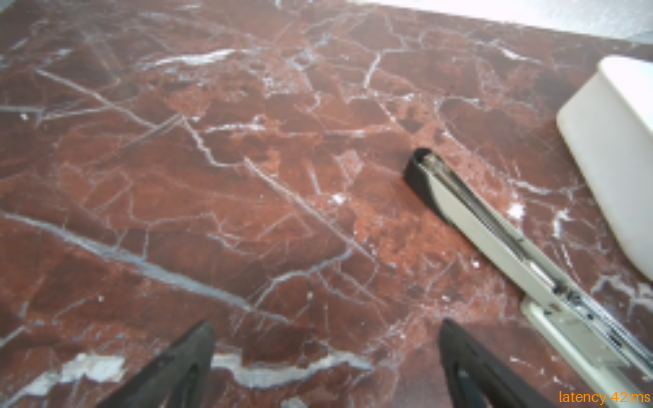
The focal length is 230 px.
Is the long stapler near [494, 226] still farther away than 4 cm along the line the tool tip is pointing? yes
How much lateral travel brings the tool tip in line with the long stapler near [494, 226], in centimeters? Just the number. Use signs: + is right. +13.3
